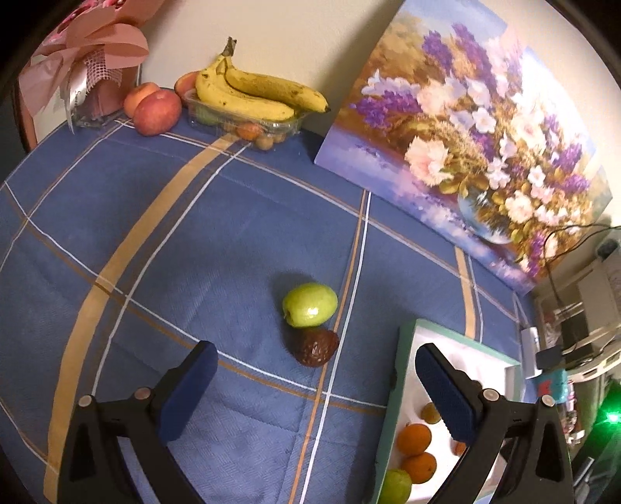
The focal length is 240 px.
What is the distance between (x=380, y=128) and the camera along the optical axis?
0.922ft

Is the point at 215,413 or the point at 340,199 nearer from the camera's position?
the point at 215,413

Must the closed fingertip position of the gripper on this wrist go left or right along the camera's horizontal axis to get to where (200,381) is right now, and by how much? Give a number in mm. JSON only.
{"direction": "left", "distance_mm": 47}

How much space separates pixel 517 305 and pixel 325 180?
0.522 metres

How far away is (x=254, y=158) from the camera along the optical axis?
0.296 metres

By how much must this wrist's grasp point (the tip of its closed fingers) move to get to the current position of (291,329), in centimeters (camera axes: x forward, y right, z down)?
(8.1, -2.1, 1.7)

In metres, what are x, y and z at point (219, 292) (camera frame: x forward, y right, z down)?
(0.202, -0.085, 0.018)

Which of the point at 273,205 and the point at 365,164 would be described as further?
the point at 365,164

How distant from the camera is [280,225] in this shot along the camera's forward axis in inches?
10.19

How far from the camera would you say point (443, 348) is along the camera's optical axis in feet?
0.869

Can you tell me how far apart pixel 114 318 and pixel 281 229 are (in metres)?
0.195

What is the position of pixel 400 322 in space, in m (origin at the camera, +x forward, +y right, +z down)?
(0.260, 0.100, 0.058)

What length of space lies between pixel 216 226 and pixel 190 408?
7.65 inches

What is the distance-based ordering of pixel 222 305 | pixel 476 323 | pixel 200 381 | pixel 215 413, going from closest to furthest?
1. pixel 200 381
2. pixel 215 413
3. pixel 222 305
4. pixel 476 323

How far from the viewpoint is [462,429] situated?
2.32 inches

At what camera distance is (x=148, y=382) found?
0.143m

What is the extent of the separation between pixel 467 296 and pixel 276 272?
30.5 cm

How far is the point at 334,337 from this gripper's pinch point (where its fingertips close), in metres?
0.078

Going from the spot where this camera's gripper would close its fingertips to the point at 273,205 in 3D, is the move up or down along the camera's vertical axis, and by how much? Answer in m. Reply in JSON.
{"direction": "up", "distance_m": 0.113}

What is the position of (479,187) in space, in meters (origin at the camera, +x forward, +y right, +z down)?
(0.301, 0.268, -0.138)

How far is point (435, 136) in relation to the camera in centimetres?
26.8

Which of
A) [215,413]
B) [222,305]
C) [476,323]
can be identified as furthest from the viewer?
[476,323]

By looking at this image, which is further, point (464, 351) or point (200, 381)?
point (464, 351)

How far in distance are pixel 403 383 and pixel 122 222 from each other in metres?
0.328

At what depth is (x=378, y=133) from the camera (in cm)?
28.6

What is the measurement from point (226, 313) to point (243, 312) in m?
0.015

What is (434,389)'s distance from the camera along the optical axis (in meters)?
0.085
